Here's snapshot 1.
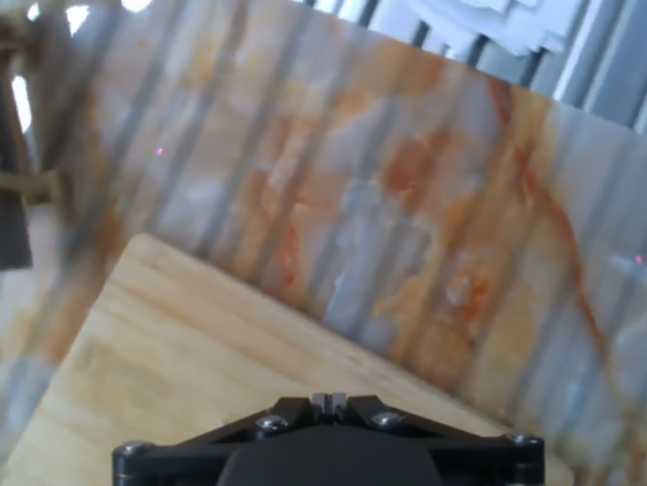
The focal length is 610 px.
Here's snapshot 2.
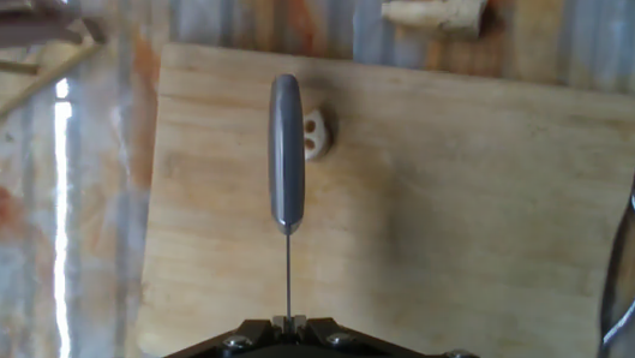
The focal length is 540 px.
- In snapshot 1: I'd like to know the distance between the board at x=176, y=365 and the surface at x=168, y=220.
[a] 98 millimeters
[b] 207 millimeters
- a
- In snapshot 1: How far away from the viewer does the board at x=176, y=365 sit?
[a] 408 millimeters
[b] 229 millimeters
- a
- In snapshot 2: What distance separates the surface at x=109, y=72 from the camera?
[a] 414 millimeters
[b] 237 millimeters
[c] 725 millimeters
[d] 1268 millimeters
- a
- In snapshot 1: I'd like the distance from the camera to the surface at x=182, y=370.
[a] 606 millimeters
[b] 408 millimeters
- b
